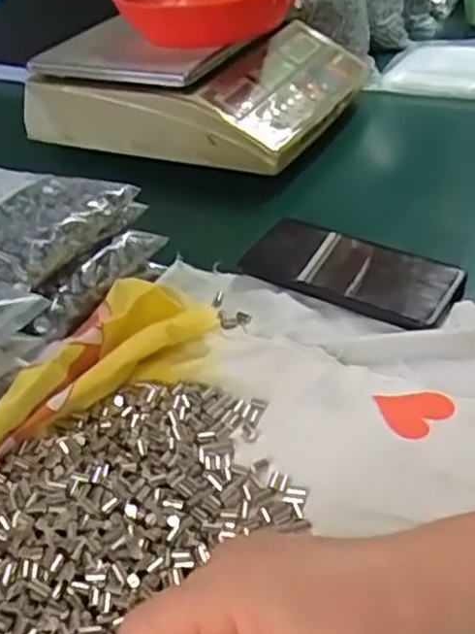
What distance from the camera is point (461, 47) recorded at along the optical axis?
901mm

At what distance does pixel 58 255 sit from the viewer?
1.546 feet

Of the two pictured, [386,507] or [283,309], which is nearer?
[386,507]

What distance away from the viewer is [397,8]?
94.6 cm

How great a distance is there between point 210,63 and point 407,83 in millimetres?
285

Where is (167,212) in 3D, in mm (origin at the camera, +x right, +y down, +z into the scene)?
(-79, -117, 779)

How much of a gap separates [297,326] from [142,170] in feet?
1.103

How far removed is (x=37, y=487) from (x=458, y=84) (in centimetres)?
67.0

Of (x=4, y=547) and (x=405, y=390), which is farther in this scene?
(x=405, y=390)

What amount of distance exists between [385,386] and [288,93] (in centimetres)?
39.6

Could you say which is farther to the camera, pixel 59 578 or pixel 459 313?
pixel 459 313

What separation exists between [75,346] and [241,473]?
0.437ft

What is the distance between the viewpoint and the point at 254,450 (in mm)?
423

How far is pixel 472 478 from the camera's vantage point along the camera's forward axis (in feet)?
1.283

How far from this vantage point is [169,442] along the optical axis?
0.422 meters

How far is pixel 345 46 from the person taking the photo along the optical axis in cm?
87.0

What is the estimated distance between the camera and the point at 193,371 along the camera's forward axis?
18.87 inches

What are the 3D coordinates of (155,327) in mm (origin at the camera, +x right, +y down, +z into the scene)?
(-55, 7, 466)

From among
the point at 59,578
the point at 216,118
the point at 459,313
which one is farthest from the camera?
the point at 216,118

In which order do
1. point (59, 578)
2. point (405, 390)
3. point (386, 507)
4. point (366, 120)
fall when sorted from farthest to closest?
point (366, 120) → point (405, 390) → point (386, 507) → point (59, 578)

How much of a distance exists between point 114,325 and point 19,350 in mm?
65

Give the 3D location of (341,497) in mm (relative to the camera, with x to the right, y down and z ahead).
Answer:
(57, 100, 388)

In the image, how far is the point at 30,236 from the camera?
18.26 inches
